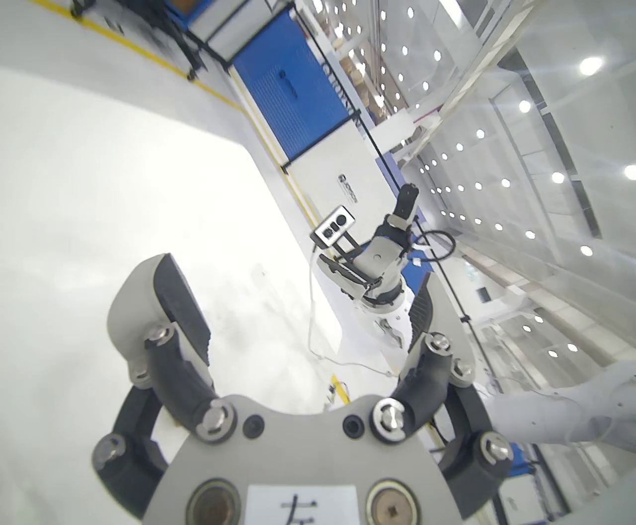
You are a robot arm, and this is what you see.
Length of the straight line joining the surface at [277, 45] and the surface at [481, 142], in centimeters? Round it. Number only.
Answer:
423
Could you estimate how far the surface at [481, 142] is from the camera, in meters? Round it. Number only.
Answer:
4.52
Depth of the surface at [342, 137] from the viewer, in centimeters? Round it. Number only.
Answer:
280
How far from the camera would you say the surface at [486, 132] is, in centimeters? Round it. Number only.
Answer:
430
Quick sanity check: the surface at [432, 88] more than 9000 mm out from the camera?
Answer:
nope
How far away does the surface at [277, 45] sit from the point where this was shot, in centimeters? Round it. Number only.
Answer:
266
